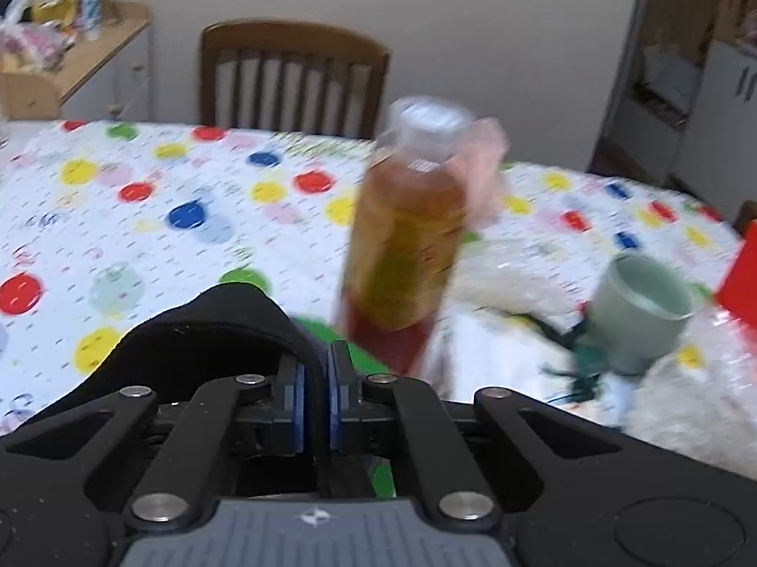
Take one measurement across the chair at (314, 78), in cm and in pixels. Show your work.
True size ≈ 43.9 cm
Edge pixels: (199, 69), (385, 85)
Size in the image = √((385 - 199)² + (85 - 69)²) = 187 px
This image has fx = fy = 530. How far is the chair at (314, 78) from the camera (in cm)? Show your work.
Depth = focal length · true size / size in the image = 530 · 43.9 / 187 = 124.4 cm
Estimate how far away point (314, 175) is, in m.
0.581
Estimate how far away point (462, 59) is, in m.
1.255
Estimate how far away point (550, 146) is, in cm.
140.2
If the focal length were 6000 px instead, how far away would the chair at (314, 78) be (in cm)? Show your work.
Depth = focal length · true size / size in the image = 6000 · 43.9 / 187 = 1408.6 cm
